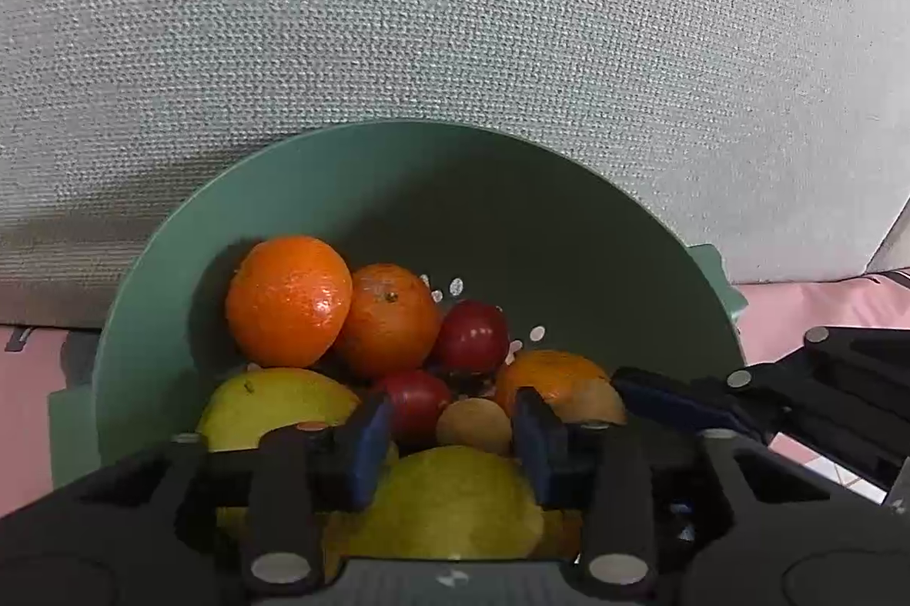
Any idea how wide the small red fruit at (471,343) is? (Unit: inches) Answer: I'd put it at 1.1 inches.
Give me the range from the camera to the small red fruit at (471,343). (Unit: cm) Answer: It's 22.5 centimetres away.
